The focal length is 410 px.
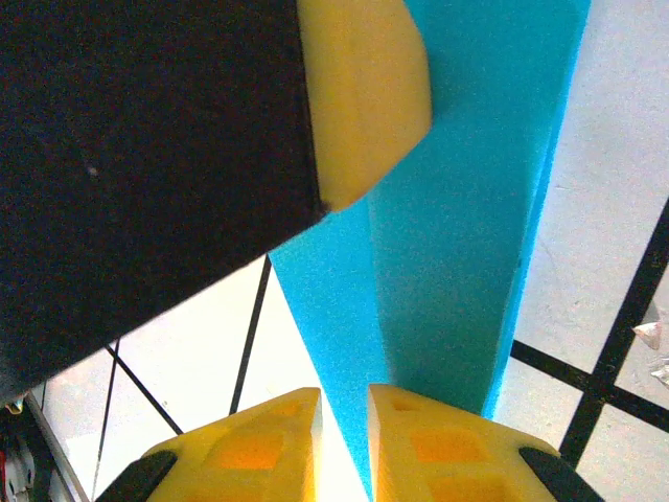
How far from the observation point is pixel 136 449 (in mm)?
207

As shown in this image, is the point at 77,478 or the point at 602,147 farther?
the point at 77,478

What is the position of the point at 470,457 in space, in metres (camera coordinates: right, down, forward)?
(0.023, 0.034, 0.069)

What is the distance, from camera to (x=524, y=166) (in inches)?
3.22

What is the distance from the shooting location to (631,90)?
0.077m

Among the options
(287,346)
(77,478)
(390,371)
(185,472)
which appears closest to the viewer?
(185,472)

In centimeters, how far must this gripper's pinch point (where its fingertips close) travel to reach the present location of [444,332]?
2.9

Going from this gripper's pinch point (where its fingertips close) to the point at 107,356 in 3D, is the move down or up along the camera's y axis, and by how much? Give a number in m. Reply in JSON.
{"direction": "down", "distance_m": 0.022}

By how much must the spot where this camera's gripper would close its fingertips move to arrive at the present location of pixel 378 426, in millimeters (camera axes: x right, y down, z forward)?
(6, -4, -20)

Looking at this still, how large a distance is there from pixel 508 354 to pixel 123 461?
0.699 feet

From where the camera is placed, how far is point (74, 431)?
263 millimetres

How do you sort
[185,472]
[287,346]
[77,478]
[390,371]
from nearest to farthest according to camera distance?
[185,472]
[390,371]
[287,346]
[77,478]

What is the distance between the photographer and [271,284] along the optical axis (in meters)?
0.142

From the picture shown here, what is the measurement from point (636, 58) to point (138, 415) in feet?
0.765

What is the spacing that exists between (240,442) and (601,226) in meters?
0.079

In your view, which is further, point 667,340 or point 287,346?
point 287,346

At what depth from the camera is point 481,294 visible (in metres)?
0.090

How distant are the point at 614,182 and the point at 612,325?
28 mm

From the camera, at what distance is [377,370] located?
4.22 inches

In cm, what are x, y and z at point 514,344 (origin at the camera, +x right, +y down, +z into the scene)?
(4.0, 2.0, 9.1)

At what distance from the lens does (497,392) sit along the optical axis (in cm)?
9.3

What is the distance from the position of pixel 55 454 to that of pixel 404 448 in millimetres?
321

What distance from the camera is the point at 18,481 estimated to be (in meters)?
0.305

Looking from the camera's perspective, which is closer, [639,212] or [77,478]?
[639,212]

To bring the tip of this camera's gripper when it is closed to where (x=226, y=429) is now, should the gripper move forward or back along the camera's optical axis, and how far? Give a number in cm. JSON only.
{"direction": "back", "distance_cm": 2.2}

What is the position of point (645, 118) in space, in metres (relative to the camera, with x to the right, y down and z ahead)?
(0.058, -0.025, 0.076)
